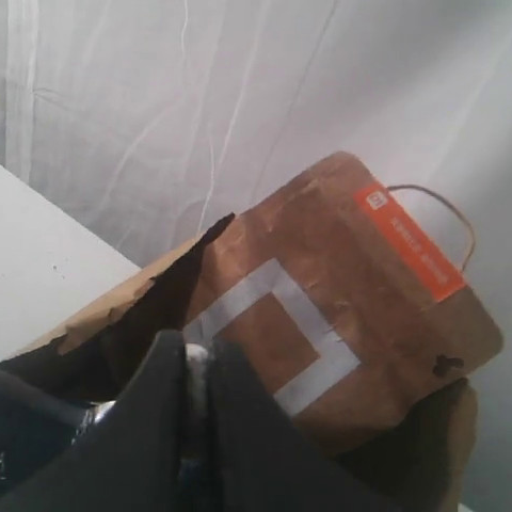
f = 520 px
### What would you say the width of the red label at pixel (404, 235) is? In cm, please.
Roughly 1.6 cm.

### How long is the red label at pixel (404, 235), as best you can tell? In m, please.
Roughly 0.064 m.

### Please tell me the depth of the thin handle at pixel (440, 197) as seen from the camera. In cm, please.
Roughly 49.8 cm.

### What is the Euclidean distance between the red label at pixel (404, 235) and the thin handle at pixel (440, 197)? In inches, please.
Roughly 10.8 in.

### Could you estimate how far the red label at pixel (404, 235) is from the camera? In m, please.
Roughly 0.258 m.

